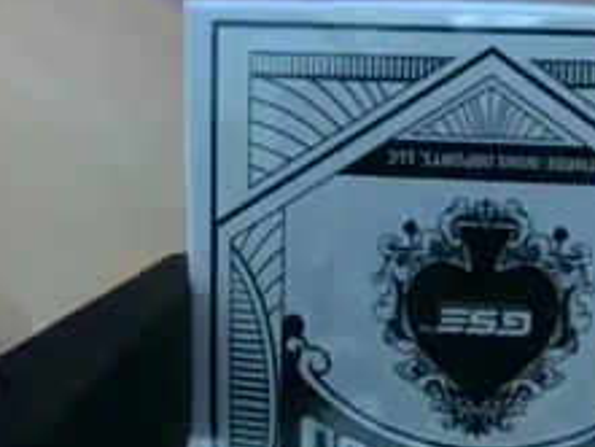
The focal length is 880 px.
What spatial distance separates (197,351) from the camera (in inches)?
4.01

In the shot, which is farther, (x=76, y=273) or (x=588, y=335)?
(x=76, y=273)

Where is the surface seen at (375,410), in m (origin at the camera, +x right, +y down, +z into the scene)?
(0.009, 0.021, 0.100)

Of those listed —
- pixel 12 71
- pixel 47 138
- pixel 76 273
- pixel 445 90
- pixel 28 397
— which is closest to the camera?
pixel 28 397

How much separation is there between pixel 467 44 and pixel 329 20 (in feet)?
0.050

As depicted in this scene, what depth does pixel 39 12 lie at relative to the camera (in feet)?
1.442

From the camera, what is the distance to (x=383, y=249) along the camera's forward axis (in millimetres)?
97

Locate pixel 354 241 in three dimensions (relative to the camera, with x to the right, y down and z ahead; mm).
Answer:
(6, 2, 97)

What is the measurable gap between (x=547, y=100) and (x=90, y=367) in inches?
2.08

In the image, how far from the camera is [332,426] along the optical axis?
102mm

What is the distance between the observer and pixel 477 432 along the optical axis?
0.099 metres

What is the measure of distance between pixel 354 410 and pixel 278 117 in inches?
1.35

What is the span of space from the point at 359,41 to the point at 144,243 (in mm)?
253

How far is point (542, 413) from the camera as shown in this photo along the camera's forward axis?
0.097 meters

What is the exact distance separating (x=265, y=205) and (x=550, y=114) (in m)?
0.033

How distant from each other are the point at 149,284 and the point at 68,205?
289 millimetres

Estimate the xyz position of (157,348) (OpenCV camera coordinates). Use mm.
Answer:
(-13, 12, 87)

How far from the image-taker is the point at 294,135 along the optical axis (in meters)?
0.096

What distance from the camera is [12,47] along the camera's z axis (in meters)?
0.445

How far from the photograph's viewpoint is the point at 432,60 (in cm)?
9.3

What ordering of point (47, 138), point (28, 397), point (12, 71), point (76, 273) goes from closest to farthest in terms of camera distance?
point (28, 397) < point (76, 273) < point (47, 138) < point (12, 71)

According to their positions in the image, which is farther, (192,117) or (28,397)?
(192,117)

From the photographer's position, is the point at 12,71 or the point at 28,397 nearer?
the point at 28,397
